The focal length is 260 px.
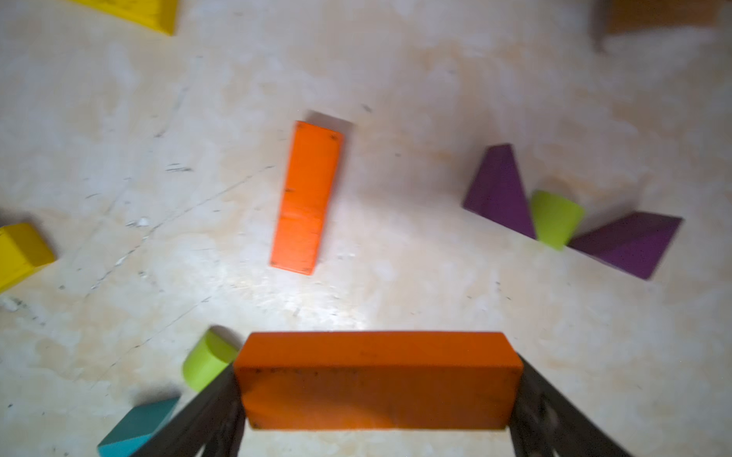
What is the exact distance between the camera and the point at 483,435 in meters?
0.22

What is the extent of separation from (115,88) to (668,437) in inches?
19.68

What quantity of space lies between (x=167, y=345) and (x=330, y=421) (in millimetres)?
173

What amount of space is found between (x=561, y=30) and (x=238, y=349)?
1.005 ft

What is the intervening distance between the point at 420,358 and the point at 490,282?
139 millimetres

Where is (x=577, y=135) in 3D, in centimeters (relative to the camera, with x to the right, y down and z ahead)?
(14.8, -6.1, 18.3)

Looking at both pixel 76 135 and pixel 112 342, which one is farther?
pixel 112 342

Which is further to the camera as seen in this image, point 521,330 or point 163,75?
point 521,330

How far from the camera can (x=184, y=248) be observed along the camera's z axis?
18.3 centimetres

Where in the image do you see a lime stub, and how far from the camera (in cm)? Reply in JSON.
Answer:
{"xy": [557, 219], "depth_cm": 17.4}

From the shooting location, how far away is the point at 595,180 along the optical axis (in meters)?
0.19

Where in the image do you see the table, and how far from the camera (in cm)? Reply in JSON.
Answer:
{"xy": [434, 97], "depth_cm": 17.4}

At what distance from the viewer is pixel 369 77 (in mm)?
170

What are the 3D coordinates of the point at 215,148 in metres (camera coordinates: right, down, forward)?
(-0.100, -0.050, 0.173)

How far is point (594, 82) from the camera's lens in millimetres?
177

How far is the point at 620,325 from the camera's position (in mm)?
211

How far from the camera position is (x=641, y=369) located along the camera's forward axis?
0.22 m

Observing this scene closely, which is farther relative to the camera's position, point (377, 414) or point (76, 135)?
point (76, 135)

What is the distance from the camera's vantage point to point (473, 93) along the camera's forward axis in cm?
17.5

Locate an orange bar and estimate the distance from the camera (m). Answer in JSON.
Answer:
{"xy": [374, 394], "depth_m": 0.084}
